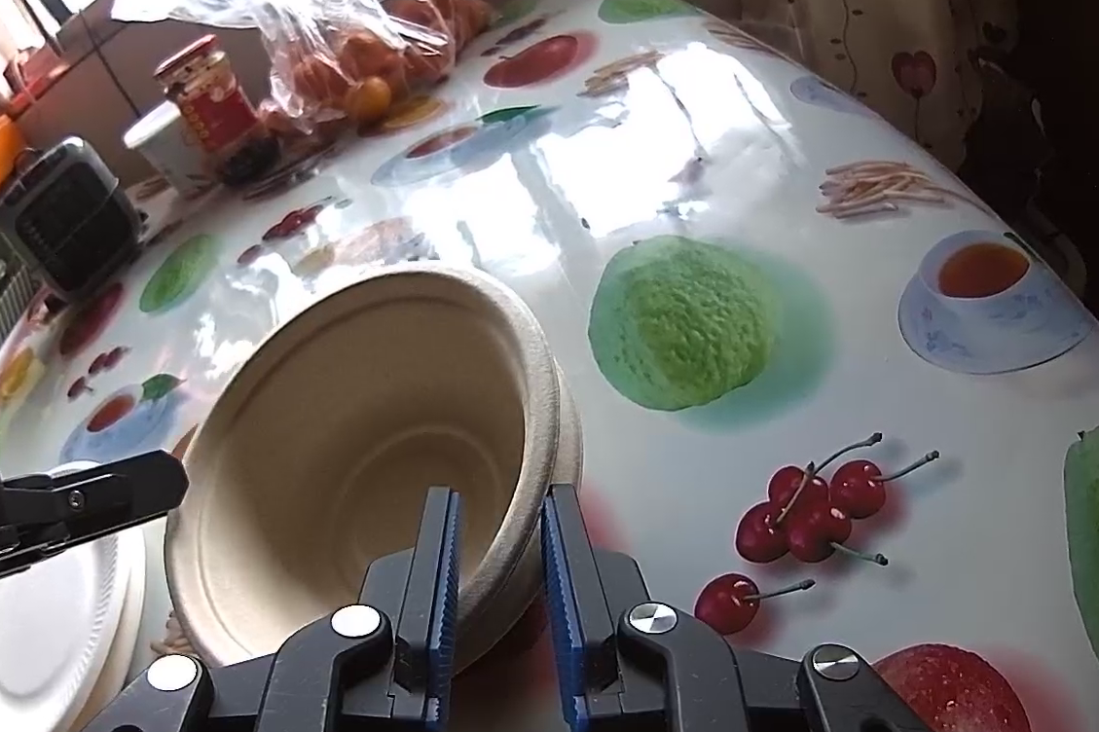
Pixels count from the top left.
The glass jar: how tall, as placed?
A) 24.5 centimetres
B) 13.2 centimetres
B
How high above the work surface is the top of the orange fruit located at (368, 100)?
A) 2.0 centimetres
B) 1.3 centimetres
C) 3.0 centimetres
C
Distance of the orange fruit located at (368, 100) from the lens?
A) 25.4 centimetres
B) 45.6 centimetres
B
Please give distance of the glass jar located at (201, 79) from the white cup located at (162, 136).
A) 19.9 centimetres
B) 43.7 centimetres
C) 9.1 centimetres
C
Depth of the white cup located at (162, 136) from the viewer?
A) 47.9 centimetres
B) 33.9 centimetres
A
